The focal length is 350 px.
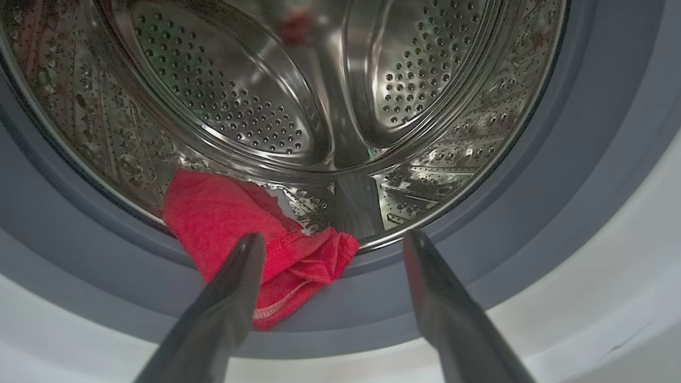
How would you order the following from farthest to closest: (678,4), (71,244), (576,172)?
(71,244)
(576,172)
(678,4)

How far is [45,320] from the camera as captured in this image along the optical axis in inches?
7.47

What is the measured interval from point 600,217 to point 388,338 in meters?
0.128

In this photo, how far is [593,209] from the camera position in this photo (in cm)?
14.8

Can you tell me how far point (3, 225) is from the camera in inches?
6.62

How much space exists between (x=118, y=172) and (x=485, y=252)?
25.3 cm

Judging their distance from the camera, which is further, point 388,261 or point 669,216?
point 388,261

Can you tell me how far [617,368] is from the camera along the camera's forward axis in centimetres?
20.5

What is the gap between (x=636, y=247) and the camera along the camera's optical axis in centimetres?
16.5

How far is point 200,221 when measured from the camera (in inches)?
9.37

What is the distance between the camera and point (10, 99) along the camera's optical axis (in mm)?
188

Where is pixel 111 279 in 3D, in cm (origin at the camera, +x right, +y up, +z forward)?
(-13.9, -5.4, 20.8)

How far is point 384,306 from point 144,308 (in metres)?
0.147

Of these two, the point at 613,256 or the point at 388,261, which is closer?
the point at 613,256

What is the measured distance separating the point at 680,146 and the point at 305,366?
229mm

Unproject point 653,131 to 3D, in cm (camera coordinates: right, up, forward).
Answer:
(11.4, 2.2, 12.6)

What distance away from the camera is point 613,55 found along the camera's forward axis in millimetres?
121

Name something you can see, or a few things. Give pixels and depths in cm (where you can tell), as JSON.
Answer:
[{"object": "grey rubber ring", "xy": [598, 114]}, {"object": "drum", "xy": [231, 99]}, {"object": "clothes", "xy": [218, 220], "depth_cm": 23.4}]
